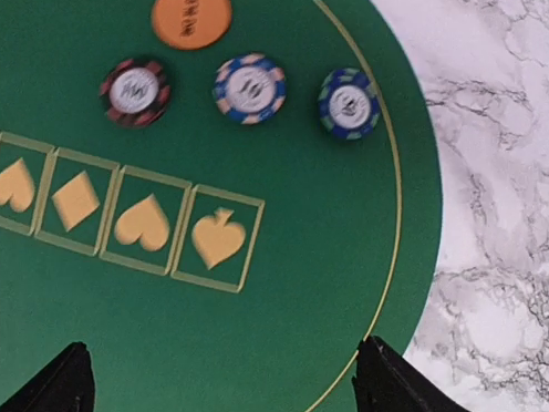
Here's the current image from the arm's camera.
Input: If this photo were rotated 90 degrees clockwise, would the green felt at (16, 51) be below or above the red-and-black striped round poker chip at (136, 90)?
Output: Above
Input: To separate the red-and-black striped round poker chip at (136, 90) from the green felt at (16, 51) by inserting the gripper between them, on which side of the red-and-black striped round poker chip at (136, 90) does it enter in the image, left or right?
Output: Left
